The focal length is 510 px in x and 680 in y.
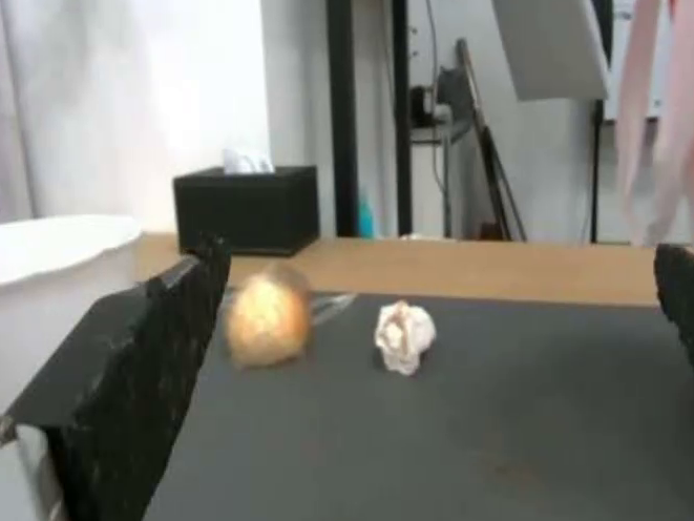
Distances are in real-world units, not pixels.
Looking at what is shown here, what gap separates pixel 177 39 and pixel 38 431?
3.197 feet

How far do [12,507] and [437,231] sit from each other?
80.49 inches

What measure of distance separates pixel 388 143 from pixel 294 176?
2.652ft

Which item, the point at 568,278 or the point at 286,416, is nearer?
the point at 286,416

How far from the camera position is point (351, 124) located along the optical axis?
102.1 cm

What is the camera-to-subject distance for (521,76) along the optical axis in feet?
6.51

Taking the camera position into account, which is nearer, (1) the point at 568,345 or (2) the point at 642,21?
(2) the point at 642,21

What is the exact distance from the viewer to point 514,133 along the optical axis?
2941 mm

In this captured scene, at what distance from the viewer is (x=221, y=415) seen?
1.363 feet

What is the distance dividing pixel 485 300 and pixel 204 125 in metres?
0.61

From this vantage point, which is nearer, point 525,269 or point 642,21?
point 642,21

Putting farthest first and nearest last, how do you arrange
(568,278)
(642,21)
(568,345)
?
(568,278), (568,345), (642,21)

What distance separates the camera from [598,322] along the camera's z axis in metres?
0.50

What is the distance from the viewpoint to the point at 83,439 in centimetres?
7.5

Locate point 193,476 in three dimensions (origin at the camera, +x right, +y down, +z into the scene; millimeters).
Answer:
(-101, 107, 356)

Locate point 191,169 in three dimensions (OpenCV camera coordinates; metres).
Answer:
(-0.287, -0.129, 0.998)

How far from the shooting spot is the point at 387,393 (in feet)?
1.40

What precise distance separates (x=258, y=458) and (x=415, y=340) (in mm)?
150

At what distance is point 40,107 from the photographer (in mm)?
1087

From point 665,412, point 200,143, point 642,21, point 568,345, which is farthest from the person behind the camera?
point 200,143

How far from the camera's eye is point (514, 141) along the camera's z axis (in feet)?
9.68

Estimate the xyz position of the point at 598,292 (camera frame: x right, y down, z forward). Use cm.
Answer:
(29.6, 2.8, 57.8)

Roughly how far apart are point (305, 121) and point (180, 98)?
0.24m
